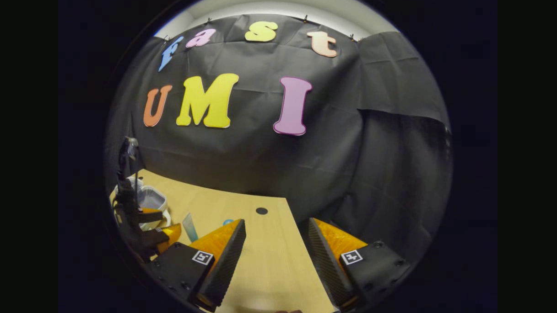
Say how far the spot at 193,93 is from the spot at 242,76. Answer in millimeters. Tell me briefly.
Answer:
Going straight from the spot at 193,93 to the spot at 242,76 covers 288 mm.
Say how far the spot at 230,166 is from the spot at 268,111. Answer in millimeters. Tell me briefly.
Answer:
Going straight from the spot at 230,166 to the spot at 268,111 covers 373 mm.
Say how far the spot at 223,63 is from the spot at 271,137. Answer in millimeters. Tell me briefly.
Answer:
Going straight from the spot at 223,63 to the spot at 271,137 covers 562 mm.
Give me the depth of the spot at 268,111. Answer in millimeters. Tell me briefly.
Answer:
Seen from the camera, the spot at 268,111 lies at a depth of 724 mm.
